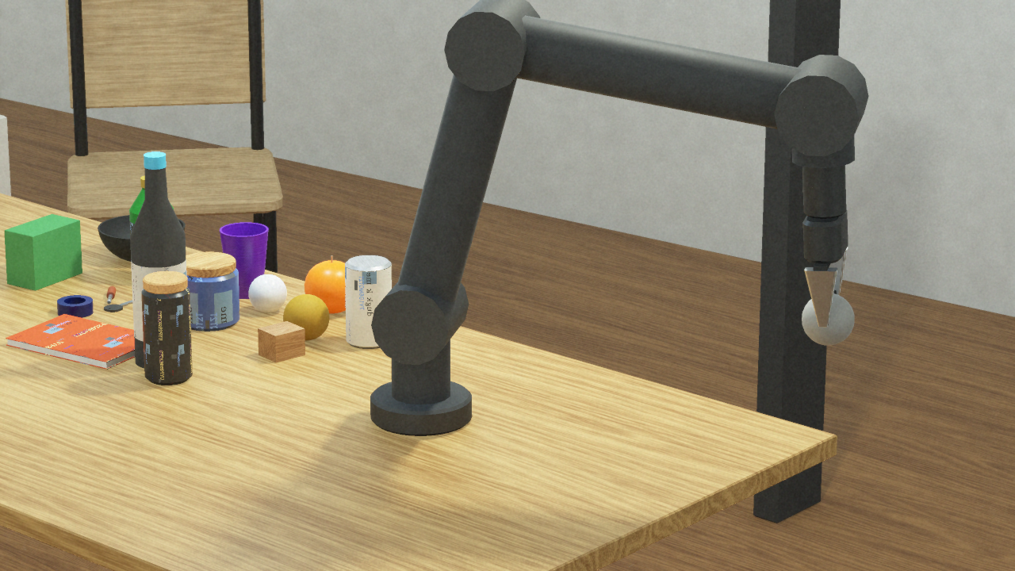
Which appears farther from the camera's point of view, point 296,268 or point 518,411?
point 296,268

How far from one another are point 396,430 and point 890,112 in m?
3.125

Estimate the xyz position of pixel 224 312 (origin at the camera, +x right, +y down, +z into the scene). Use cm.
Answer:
(-41.0, 3.8, 410.2)

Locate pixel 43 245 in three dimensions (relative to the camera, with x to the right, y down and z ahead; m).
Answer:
(-0.701, -0.060, 4.279)

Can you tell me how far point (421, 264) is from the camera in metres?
3.664

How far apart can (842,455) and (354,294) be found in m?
1.944

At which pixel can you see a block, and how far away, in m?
(281,342), 3.978 m

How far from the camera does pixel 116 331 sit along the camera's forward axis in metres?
4.071

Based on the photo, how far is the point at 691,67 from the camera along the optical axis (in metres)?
3.507

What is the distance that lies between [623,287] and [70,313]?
2736 millimetres

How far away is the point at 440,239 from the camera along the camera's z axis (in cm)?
364.7

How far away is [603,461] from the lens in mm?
3627

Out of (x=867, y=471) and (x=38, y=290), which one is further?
(x=867, y=471)

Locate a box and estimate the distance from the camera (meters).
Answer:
[43, 251], 4.282 meters

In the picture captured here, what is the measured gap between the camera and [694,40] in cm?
688.3

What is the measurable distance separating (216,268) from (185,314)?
0.722ft

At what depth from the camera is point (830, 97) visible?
345.0 centimetres

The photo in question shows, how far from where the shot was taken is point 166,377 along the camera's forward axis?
152.83 inches

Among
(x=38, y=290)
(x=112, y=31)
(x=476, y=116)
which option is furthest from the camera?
(x=112, y=31)
